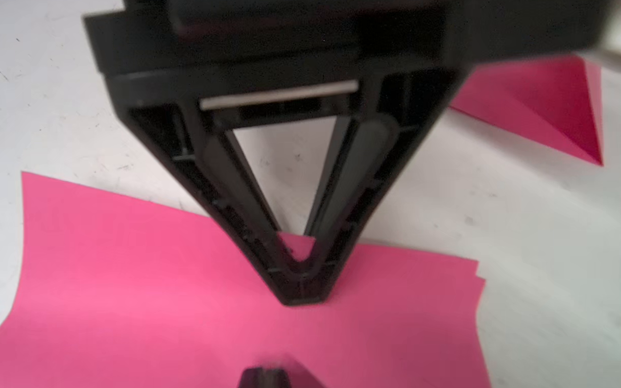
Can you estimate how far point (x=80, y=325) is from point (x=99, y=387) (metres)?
Approx. 0.019m.
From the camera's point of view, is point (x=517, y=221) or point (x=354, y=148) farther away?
Point (x=517, y=221).
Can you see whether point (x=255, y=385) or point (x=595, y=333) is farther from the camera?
Point (x=595, y=333).
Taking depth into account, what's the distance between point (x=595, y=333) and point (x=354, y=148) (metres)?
Approx. 0.106m.
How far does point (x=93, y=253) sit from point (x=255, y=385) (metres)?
Approx. 0.071m.
